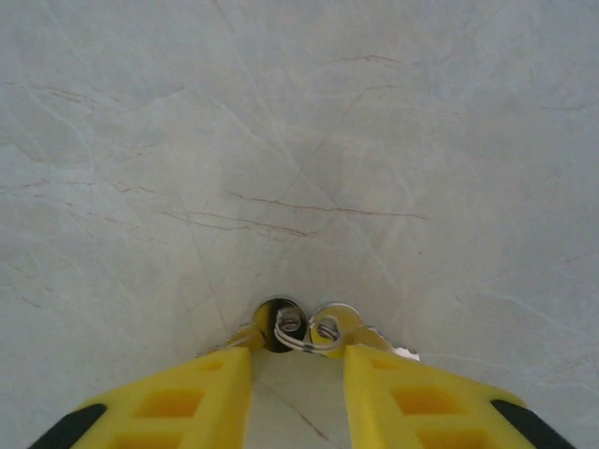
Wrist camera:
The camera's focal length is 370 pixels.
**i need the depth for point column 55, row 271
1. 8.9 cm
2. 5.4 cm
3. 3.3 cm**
1

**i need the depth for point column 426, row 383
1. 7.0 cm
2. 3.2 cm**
1

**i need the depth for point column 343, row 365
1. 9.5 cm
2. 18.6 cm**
1

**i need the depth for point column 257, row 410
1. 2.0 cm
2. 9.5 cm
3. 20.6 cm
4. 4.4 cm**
2

